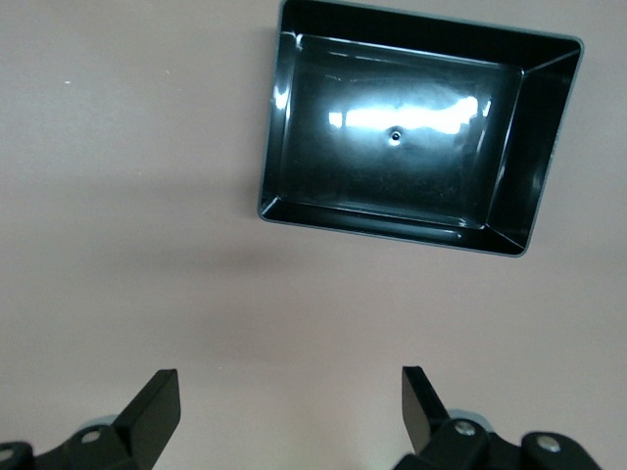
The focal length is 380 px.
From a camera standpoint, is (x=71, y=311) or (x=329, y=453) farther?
(x=329, y=453)

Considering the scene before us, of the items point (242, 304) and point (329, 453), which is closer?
point (242, 304)

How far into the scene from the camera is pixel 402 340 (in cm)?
58.3

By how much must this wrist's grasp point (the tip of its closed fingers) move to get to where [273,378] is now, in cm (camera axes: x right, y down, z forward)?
(-5.7, 16.8, 44.3)

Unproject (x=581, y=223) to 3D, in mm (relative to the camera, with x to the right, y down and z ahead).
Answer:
(376, -18, 532)

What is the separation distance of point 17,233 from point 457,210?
0.647 metres

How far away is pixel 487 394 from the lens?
0.600m

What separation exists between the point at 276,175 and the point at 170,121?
6.44 inches

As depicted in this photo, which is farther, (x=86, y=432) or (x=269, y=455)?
(x=269, y=455)

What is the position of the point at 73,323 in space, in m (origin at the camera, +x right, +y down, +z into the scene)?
(-0.383, 0.138, 0.594)

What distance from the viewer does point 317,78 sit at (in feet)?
1.635

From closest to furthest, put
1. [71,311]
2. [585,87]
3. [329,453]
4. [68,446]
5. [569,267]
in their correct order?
[68,446] → [585,87] → [569,267] → [71,311] → [329,453]

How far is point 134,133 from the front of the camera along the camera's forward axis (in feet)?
1.710

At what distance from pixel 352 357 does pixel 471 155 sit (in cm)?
34.8

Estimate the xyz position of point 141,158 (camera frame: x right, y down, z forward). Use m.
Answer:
(-0.245, -0.110, 0.529)

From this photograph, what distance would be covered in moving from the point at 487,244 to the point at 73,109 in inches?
22.86

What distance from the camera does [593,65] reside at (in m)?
0.485

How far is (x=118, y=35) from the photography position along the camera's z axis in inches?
19.39

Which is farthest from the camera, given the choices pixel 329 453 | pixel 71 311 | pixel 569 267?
pixel 329 453

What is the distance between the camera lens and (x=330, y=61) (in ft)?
1.618

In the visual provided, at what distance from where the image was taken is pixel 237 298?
0.575m

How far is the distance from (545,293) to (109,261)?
65.3cm

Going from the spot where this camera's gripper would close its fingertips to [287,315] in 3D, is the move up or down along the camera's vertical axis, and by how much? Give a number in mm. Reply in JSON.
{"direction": "down", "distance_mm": 61}

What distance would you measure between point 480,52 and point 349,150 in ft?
0.656

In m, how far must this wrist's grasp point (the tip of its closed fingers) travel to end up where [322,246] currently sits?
0.392

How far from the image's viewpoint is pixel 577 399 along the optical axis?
23.52 inches

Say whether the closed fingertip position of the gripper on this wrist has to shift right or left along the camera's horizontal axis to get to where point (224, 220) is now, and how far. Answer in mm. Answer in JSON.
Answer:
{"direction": "left", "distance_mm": 121}
